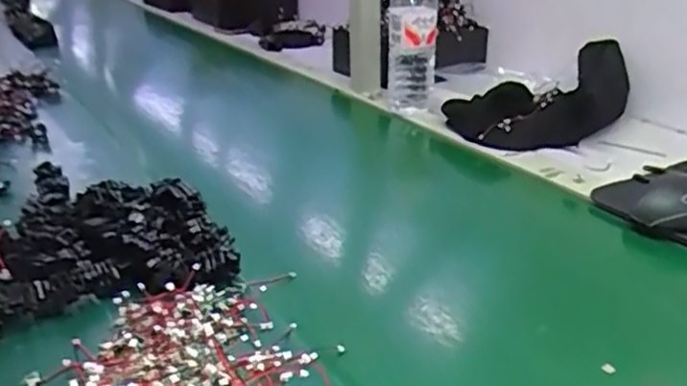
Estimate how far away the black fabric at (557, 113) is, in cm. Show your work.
Edge pixels: (446, 125), (623, 54)
Physical size ≈ 28.1 cm
Apparent size = √((623 − 446)² + (125 − 54)²) = 191 px
Focal length ≈ 670 px
Depth = focal length × physical size / apparent size = 670 × 28.1 / 191 = 98.6 cm
